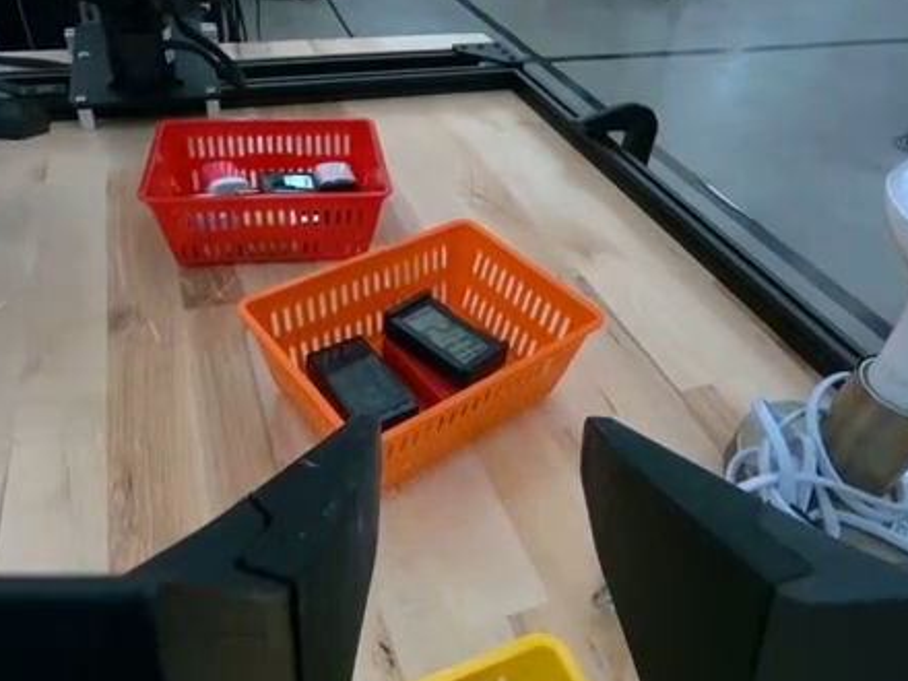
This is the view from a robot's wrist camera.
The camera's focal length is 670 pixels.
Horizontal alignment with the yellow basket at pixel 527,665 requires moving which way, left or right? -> right
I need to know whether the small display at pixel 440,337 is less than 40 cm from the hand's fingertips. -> yes
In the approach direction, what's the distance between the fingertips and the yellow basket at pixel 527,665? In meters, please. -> approximately 0.067 m
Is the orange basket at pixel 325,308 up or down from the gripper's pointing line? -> down
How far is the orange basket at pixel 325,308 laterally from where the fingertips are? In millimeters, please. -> left 63 mm
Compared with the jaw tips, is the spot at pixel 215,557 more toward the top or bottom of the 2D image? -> bottom
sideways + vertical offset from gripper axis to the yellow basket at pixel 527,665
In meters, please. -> right 0.023 m and down 0.120 m
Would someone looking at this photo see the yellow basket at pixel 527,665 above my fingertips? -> no
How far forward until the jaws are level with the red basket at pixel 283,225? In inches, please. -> approximately 12.9 in
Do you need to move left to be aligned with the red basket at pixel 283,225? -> yes
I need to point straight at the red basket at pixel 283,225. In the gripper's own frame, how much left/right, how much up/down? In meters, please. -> left 0.098 m and down 0.033 m
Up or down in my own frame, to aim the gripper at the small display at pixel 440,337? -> down
